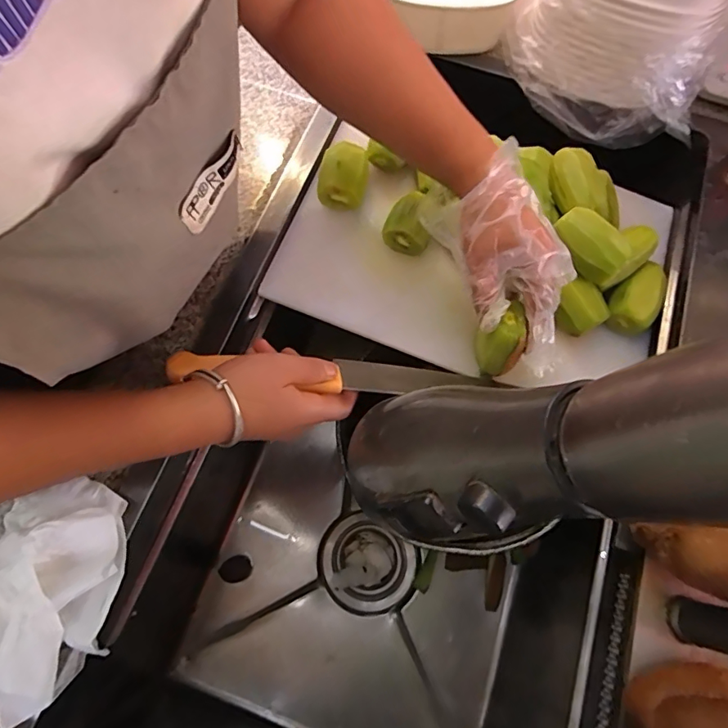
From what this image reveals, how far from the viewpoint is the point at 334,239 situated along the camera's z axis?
46.1 centimetres

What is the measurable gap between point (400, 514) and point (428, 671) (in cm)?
47.1

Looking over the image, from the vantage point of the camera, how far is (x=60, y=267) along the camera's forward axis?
0.703ft

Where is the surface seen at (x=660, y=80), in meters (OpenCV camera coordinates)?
(0.279, -0.266, 0.446)

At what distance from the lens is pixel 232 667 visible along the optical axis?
50.3cm

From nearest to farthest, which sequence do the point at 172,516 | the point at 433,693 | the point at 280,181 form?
the point at 172,516 → the point at 280,181 → the point at 433,693

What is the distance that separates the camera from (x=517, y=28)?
49.8 cm

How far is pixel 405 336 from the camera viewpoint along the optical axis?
1.426 feet

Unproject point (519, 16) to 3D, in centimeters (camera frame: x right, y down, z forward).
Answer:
(16.2, -36.2, 49.4)

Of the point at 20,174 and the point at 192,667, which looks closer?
the point at 20,174

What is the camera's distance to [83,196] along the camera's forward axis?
0.201 meters

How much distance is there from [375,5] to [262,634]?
1.960 ft

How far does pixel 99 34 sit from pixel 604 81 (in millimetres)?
455

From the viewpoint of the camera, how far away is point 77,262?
21.9cm

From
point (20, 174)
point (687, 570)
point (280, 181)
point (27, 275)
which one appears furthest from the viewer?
point (280, 181)

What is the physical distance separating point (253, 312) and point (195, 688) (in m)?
0.403

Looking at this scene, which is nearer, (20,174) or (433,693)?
(20,174)

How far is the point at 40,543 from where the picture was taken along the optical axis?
0.299m

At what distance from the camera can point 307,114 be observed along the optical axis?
0.484m

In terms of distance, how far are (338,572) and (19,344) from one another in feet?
1.443

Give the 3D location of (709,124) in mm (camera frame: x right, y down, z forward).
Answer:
(360, -249, 494)

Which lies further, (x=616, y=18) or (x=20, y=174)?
(x=616, y=18)

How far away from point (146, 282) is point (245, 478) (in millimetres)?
357
